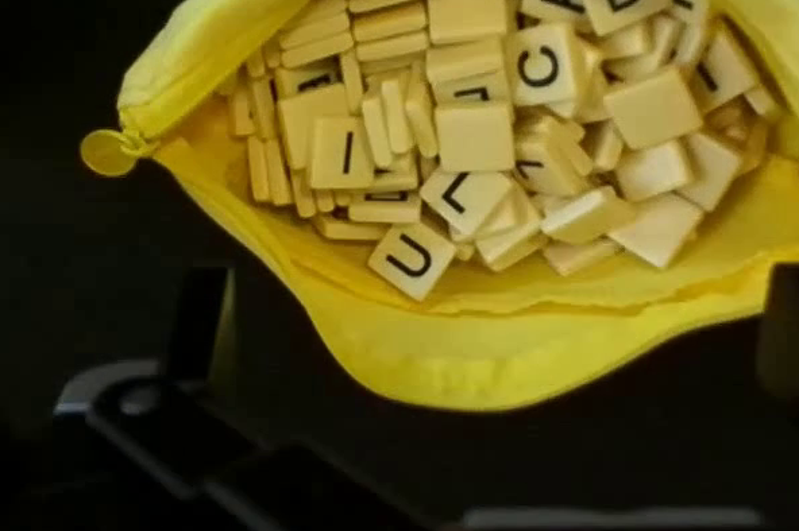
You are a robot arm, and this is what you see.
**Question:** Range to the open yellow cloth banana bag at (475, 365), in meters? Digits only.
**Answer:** 0.251

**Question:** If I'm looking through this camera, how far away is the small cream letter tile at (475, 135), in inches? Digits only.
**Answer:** 9.7

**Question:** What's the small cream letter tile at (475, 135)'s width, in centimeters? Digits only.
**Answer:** 1.8

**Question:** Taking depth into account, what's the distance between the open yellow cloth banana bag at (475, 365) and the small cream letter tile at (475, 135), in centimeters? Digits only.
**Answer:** 5.9

